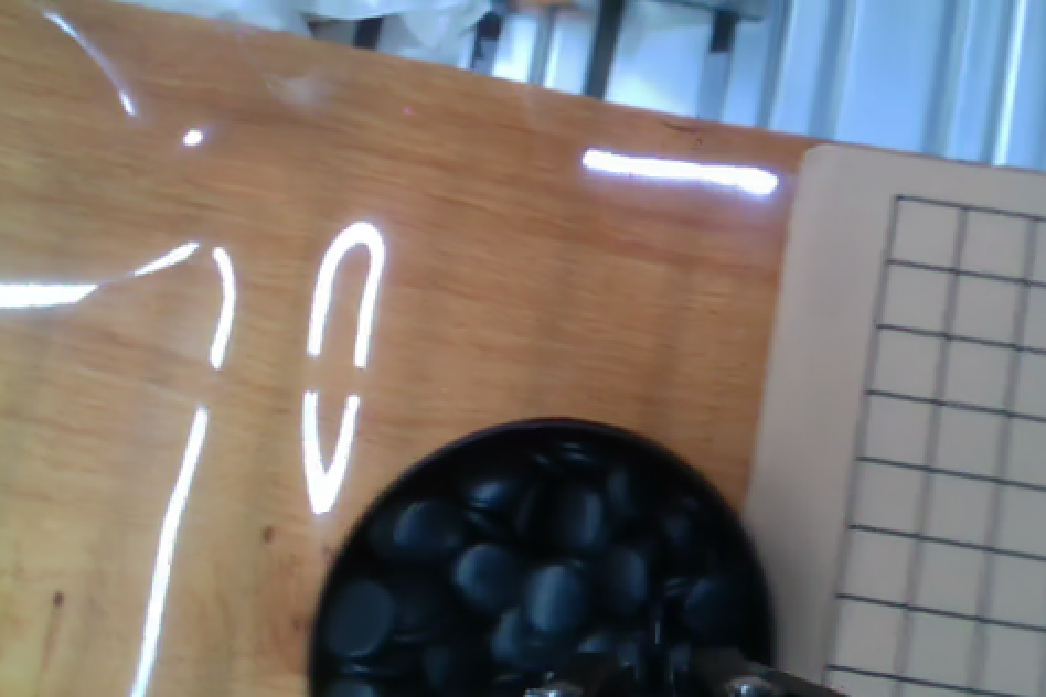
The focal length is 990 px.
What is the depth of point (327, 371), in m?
0.323
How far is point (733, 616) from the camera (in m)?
0.289
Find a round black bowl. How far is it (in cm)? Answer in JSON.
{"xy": [548, 548], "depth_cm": 28.7}
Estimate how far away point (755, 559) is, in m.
0.284
